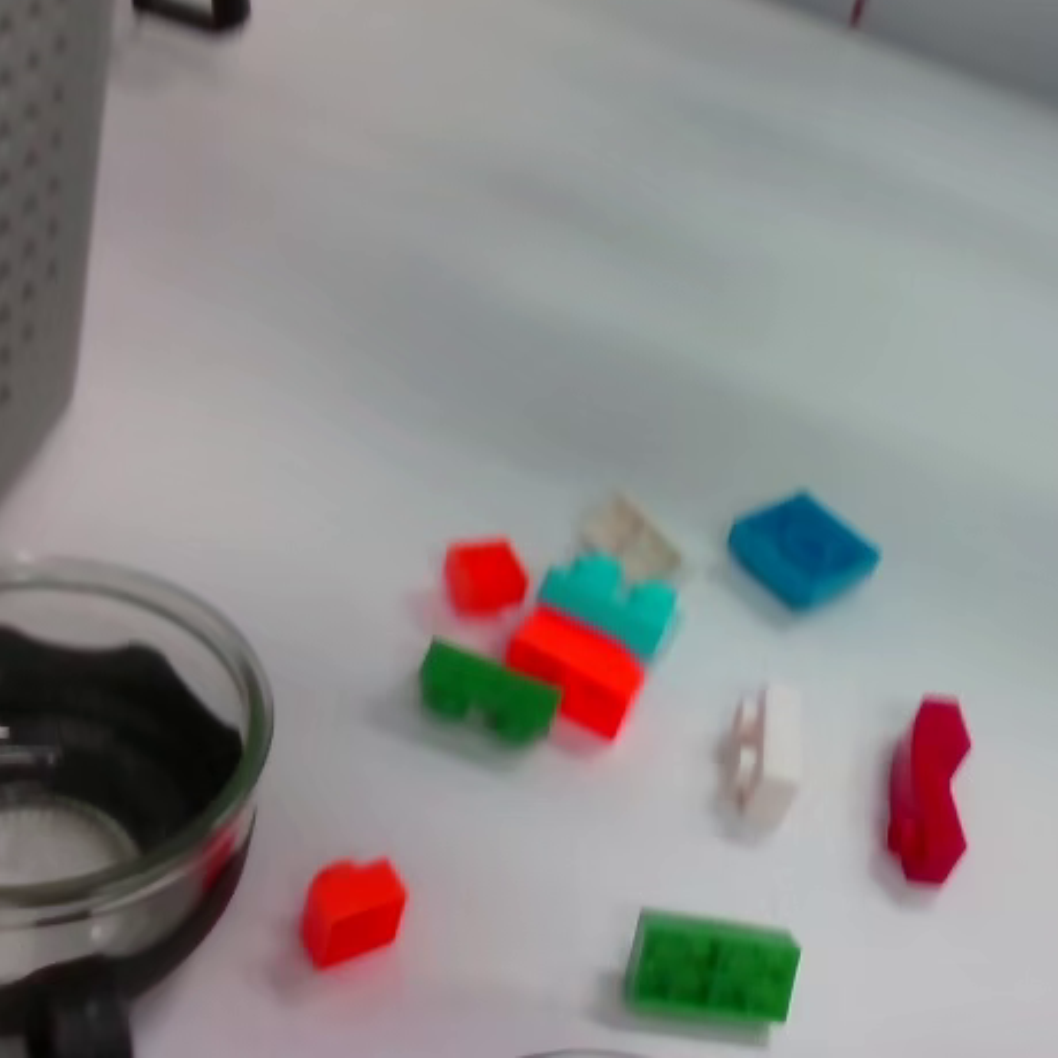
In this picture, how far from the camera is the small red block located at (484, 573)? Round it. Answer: 34 centimeters
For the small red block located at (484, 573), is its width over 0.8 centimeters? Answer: yep
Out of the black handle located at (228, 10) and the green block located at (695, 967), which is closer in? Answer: the green block
